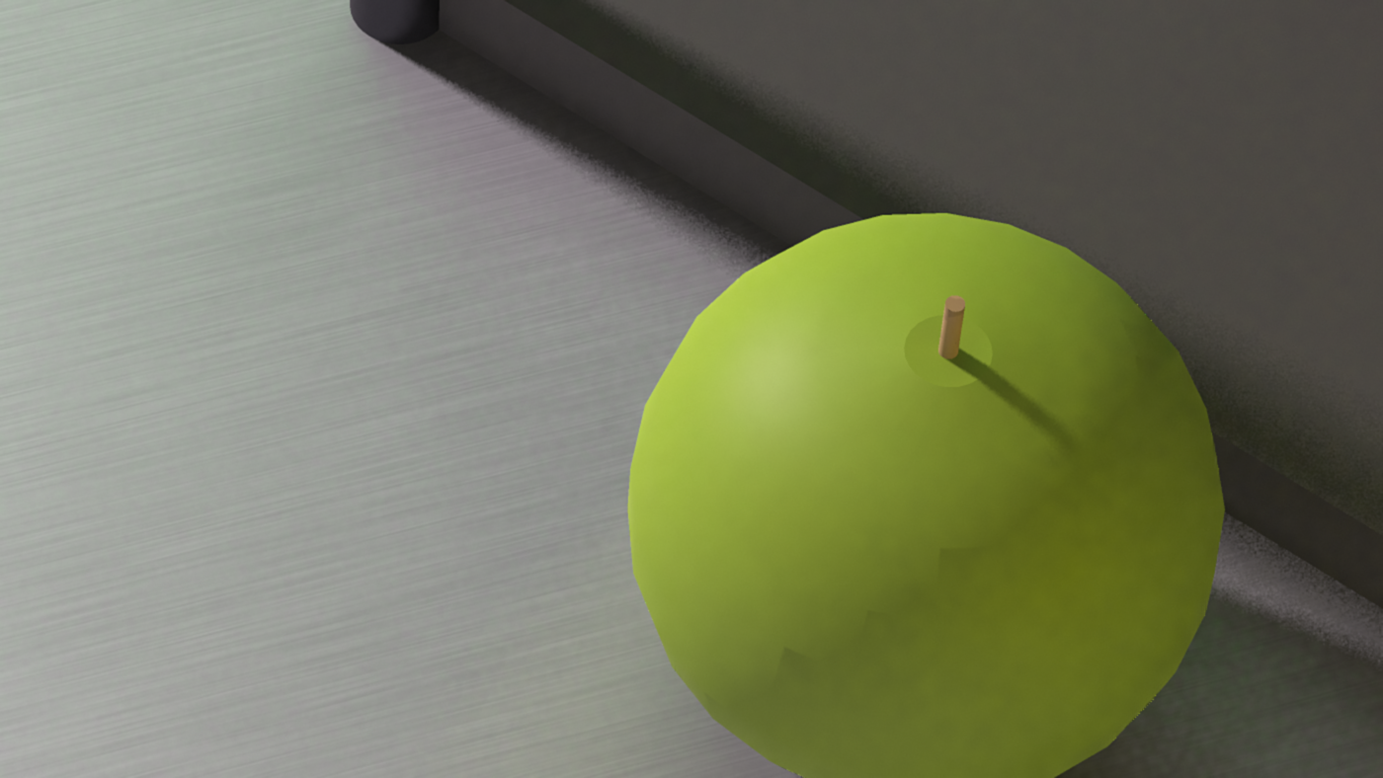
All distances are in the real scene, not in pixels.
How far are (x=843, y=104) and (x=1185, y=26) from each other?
0.171 feet

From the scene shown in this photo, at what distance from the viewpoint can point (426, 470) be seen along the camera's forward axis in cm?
80.5

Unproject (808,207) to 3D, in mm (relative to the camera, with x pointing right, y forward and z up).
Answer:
(16, 820, 26)

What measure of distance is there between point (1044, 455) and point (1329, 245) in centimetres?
10.2

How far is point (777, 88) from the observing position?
826 millimetres

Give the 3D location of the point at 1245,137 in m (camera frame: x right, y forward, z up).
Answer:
(0.078, 0.825, 0.036)

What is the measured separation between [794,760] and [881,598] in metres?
0.034

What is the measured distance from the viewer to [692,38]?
83.1 centimetres

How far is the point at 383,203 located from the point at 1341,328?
0.137m

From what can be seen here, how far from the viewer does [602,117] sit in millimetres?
838

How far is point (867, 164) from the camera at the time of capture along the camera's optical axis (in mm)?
819

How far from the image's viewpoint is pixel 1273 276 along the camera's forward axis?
81.2cm

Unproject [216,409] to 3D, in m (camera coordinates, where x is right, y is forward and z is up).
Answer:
(-0.066, 0.809, -0.003)

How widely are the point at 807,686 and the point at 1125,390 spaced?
5.5 centimetres

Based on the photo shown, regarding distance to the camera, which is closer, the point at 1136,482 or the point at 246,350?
the point at 1136,482

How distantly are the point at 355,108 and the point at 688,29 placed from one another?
5.0cm

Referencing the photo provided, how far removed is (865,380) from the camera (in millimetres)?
731

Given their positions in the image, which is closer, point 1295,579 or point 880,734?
point 880,734

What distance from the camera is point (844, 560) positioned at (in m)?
0.726

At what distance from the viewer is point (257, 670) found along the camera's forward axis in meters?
0.785

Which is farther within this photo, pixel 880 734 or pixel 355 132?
pixel 355 132
